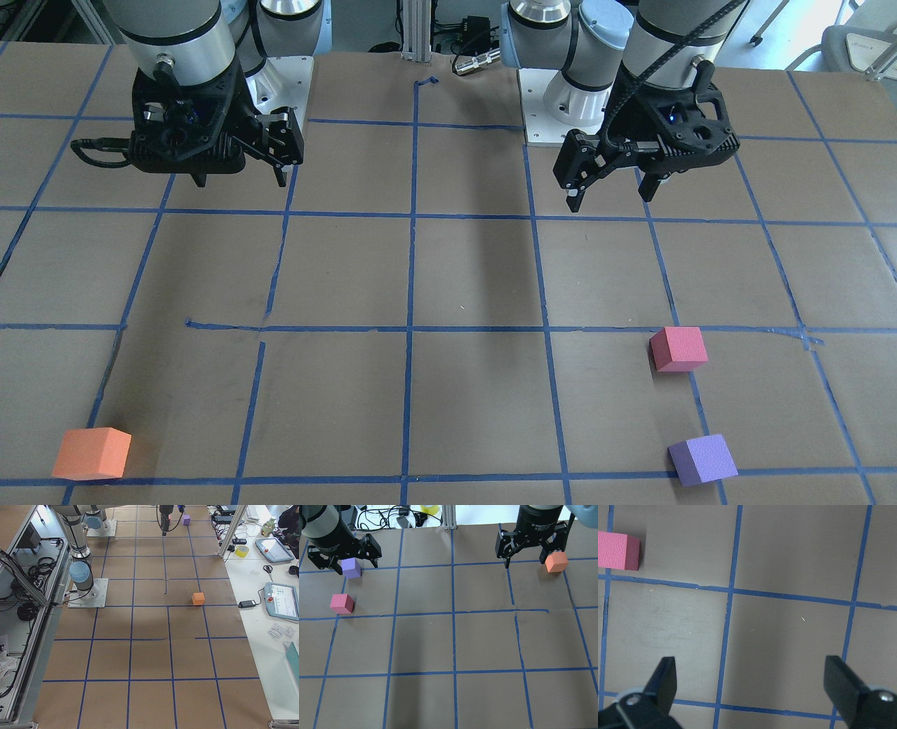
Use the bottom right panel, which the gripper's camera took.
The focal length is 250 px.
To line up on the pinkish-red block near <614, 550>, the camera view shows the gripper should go up.
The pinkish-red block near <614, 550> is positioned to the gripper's left.
